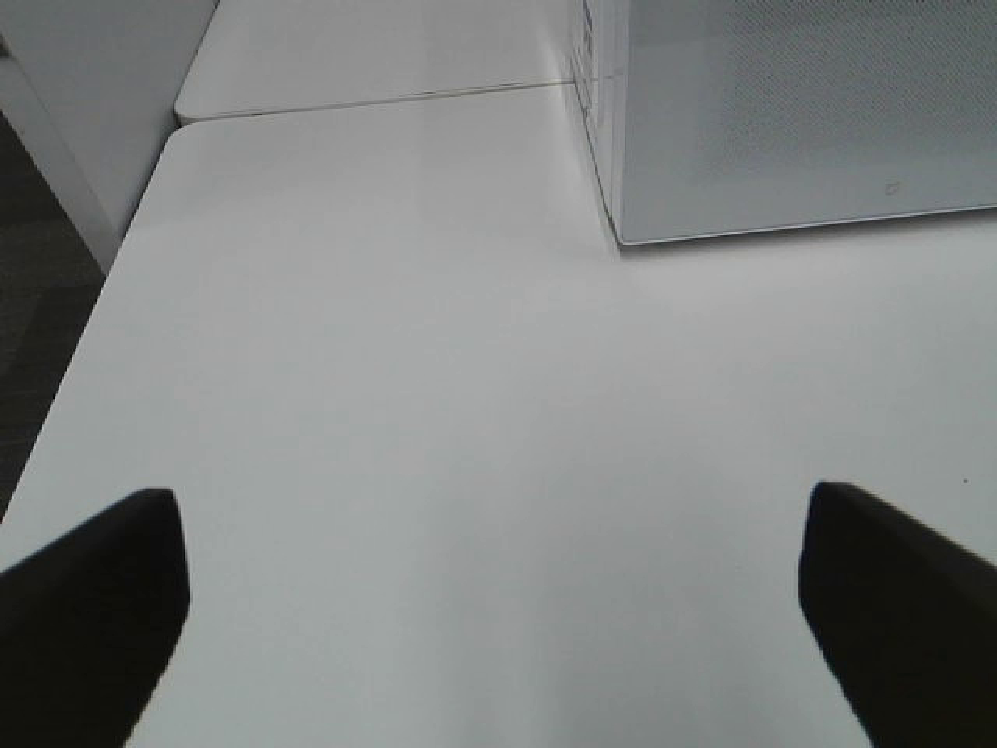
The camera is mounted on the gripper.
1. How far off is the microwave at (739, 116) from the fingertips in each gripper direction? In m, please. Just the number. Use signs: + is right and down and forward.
0.150, -0.034, 0.372
